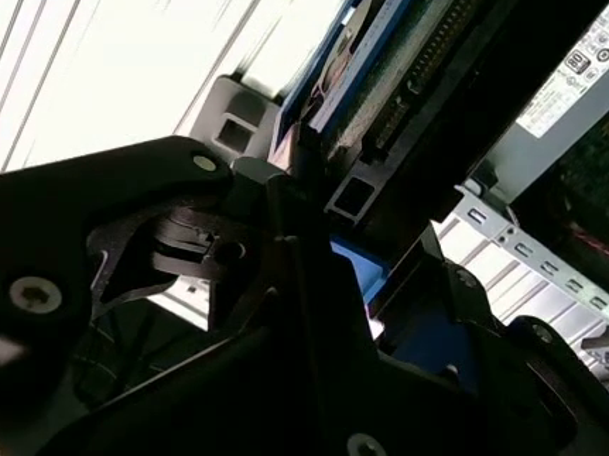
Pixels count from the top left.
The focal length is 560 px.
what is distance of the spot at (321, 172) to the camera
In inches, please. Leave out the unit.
5.7

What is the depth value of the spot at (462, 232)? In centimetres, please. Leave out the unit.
53.4

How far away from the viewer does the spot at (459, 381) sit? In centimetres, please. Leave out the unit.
9.7

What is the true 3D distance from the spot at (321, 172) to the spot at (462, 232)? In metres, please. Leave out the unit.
0.415

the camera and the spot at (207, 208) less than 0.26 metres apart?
yes

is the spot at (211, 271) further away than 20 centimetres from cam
no

